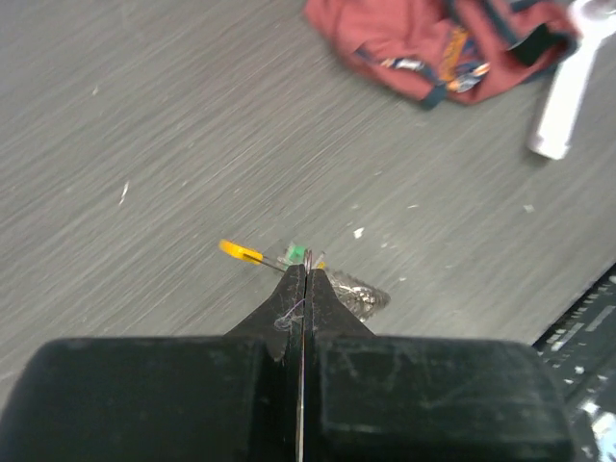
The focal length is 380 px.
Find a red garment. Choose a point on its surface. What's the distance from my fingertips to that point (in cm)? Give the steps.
Where the fingertips would meet: pixel (302, 275), depth ≈ 14.9 cm
Red garment: pixel (465, 52), depth ≈ 39.5 cm
Forward = object depth - fingertip depth = 39.5 - 14.9 = 24.6 cm
Right of the fingertips ≈ 16.8 cm
Down from the fingertips ≈ -20.8 cm
Total distance = √(forward² + right² + down²) = √(24.6² + 16.8² + (-20.8)²) = 36.3 cm
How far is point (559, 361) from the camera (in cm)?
35.9
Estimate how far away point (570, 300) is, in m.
0.375
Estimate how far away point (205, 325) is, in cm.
35.4
